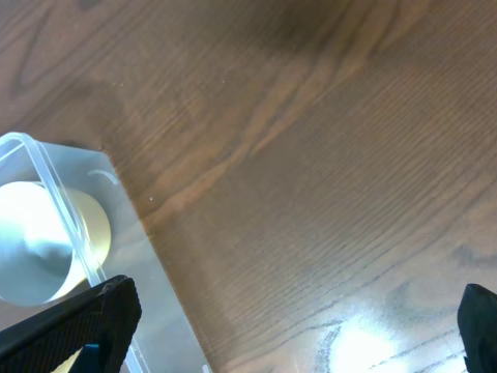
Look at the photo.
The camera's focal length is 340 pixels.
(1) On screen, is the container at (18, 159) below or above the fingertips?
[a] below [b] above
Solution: b
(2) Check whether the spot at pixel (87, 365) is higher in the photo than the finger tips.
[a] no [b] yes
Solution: a
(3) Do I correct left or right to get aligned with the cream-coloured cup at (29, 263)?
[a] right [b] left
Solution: b
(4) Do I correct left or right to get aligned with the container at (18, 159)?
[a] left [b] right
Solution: a
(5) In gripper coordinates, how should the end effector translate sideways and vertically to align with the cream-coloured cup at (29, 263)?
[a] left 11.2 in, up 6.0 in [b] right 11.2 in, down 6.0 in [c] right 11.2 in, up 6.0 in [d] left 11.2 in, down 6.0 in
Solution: d
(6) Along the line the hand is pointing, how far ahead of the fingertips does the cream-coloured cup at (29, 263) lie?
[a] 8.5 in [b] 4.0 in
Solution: a
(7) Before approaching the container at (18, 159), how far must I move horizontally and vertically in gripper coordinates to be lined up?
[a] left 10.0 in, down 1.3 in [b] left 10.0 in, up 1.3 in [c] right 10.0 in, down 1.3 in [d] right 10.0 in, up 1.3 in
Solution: a
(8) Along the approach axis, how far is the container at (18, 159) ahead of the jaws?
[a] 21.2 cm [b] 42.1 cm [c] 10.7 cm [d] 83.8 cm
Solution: a
